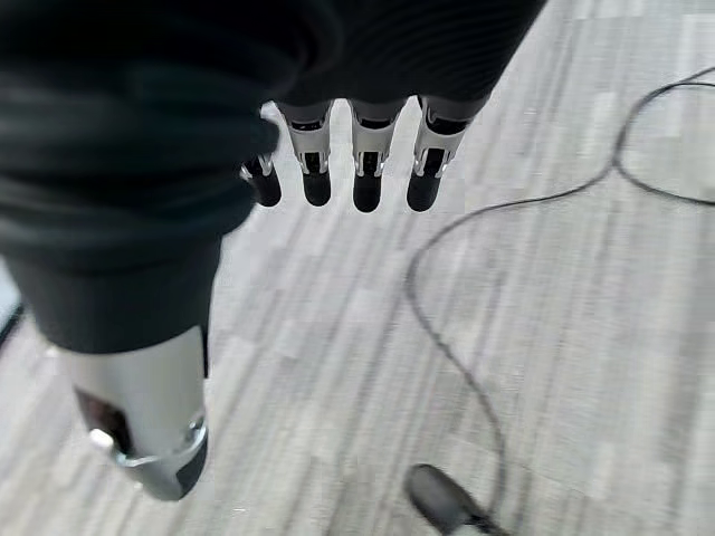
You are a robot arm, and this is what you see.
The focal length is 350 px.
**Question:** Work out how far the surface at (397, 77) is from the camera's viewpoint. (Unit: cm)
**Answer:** 6.6 centimetres

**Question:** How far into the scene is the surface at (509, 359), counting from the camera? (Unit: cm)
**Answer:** 59.1 centimetres

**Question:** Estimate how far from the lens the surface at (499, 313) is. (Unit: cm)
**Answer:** 62.8 centimetres

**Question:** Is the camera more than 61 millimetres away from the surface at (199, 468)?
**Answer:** yes

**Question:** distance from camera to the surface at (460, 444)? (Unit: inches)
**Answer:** 22.2 inches

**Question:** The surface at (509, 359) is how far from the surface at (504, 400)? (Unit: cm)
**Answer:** 6.9 centimetres

